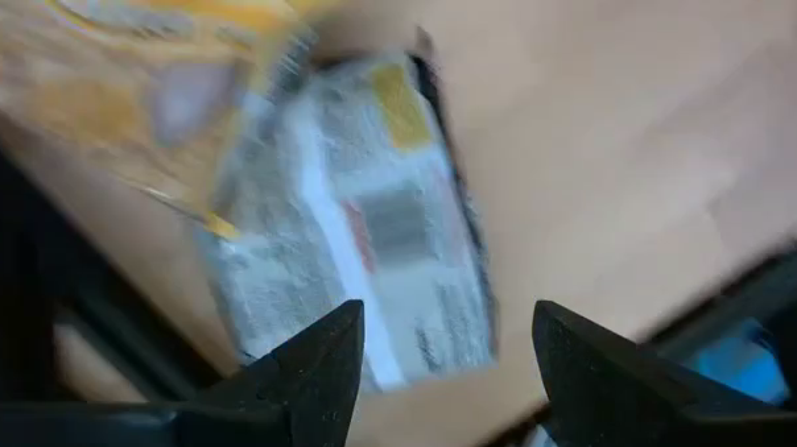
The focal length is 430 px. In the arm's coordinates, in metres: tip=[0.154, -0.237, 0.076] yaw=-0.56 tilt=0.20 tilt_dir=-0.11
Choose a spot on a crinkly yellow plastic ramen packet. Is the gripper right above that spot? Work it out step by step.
Crinkly yellow plastic ramen packet: pixel (176, 70)
Where the gripper would land: (404, 250)
Error right in the image ≈ -0.085 m
Error up in the image ≈ 0.070 m
Image right, in the arm's axes = (cos(yaw), sin(yaw)) = (cos(-0.56), sin(-0.56)) = (0.847, -0.531)
Image up, in the arm's axes = (-sin(yaw), cos(yaw)) = (0.531, 0.847)
Move = error right × image right + error up × image up = -0.085 × (0.847, -0.531) + 0.070 × (0.531, 0.847) = (-0.035, 0.104) m
New position = tip + move = (0.154, -0.237) + (-0.035, 0.104) = (0.119, -0.133) m
Length of the move = √((-0.035)² + 0.104²) = 0.110 m
Lined up (within 0.02 m)? 0.110 ≥ 0.02, so no
